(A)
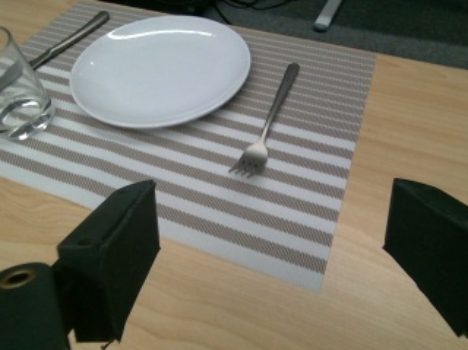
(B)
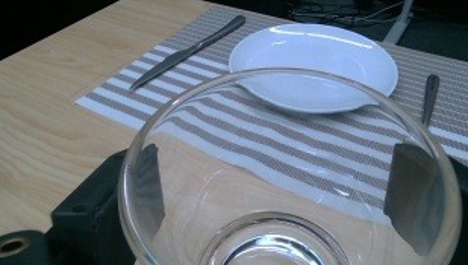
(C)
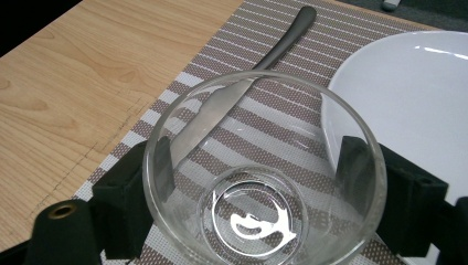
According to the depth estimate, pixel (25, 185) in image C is 16.8 centimetres from the camera.
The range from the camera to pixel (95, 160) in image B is 32.3 centimetres.
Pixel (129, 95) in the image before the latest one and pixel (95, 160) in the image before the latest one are 10.5 centimetres apart.
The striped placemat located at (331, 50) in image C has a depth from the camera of 21.0 centimetres.
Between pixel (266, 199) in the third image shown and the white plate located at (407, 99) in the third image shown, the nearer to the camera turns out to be pixel (266, 199) in the third image shown.
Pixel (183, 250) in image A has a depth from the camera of 25.1 centimetres.
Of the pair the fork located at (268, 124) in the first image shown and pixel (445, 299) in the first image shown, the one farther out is the fork located at (268, 124) in the first image shown.
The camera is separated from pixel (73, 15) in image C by 26.6 centimetres.
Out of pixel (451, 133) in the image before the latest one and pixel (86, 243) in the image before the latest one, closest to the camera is pixel (86, 243) in the image before the latest one.
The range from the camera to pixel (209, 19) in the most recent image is 24.4 centimetres.
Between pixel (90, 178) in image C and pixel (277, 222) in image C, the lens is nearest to pixel (277, 222) in image C.
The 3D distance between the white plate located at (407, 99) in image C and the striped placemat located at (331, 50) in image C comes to 7.4 centimetres.
